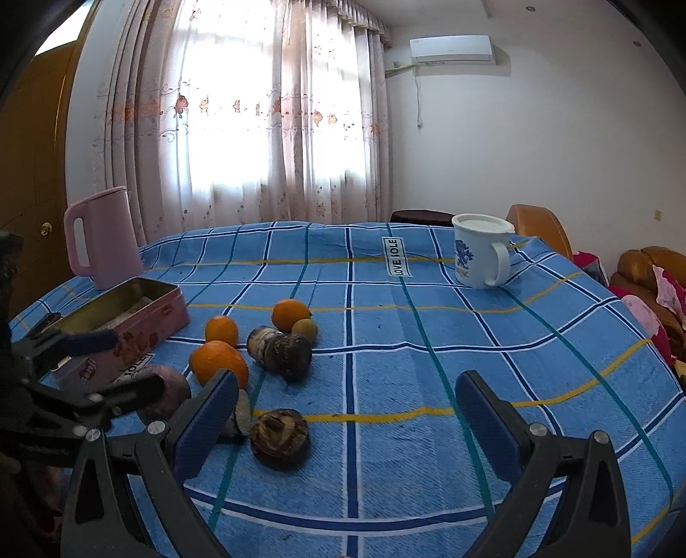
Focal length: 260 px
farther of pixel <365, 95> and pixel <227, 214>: pixel <365, 95>
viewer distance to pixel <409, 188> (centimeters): 240.1
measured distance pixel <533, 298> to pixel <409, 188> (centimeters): 239.7
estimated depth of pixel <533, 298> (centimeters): 28.6
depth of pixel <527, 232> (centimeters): 101.0
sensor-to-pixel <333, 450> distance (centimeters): 14.4
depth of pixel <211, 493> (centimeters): 10.7
